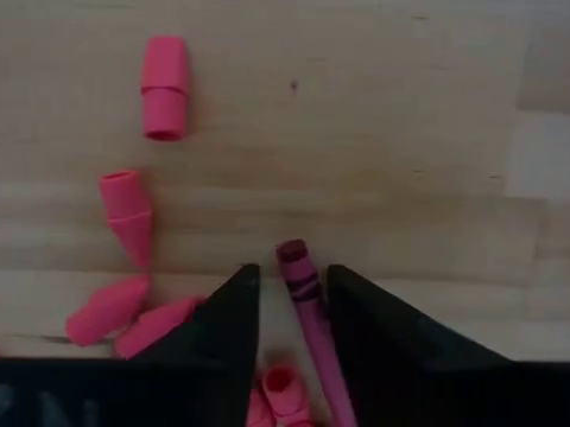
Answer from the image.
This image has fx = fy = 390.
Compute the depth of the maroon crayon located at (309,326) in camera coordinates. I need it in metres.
0.10

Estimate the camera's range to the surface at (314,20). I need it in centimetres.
9

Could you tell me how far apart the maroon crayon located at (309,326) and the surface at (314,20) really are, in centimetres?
7

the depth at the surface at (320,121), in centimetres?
9

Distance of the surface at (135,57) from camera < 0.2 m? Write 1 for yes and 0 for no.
1

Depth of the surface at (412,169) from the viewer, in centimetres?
10

